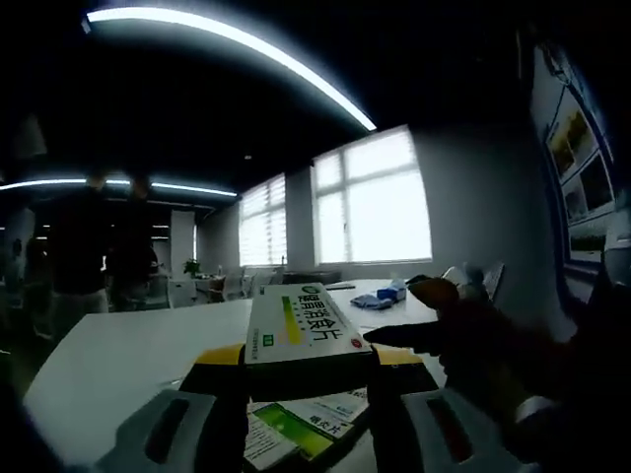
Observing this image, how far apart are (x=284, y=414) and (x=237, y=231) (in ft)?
17.464

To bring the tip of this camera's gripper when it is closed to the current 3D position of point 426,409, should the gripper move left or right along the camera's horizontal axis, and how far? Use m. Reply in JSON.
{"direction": "right", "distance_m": 0.042}

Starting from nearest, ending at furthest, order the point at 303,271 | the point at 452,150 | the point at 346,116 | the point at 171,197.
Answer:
the point at 452,150 < the point at 346,116 < the point at 303,271 < the point at 171,197

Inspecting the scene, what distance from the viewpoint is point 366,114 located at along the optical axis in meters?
2.025

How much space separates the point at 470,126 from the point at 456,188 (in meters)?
0.885

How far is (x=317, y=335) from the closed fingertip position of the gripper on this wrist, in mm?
21

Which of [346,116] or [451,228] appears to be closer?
[451,228]

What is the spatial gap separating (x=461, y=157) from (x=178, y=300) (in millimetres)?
4599

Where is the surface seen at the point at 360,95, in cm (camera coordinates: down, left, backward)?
(-196.8, -60.8, -204.4)

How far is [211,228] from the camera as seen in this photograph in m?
6.212

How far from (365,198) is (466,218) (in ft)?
4.707

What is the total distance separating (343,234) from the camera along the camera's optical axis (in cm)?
310.0

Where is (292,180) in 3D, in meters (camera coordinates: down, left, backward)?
(-1.359, 0.387, -3.884)

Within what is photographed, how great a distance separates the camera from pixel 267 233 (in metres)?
4.397

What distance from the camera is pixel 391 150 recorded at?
2.480 m

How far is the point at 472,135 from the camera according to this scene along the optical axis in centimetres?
164.3

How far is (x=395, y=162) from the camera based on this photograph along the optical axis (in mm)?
2449

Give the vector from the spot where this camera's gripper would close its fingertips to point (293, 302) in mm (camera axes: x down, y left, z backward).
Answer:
(-14, 11, -20)

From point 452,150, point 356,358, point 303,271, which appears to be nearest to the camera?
point 356,358

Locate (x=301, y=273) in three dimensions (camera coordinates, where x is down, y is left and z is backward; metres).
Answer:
(0.375, 0.183, -3.443)

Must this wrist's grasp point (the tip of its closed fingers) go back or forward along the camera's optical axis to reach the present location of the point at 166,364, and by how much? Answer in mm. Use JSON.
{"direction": "forward", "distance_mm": 230}

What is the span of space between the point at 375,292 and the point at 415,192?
5.448 feet

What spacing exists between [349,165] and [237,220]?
337.6cm

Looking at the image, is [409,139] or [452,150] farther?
[409,139]

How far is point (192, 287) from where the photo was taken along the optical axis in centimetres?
326.5

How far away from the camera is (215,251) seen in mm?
6036
